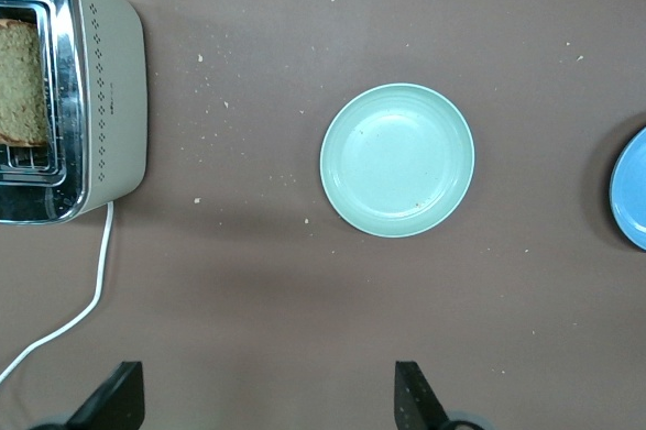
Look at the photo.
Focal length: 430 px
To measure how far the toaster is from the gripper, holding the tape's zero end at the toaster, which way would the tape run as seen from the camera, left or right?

right

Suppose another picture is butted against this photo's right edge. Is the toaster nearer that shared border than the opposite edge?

no

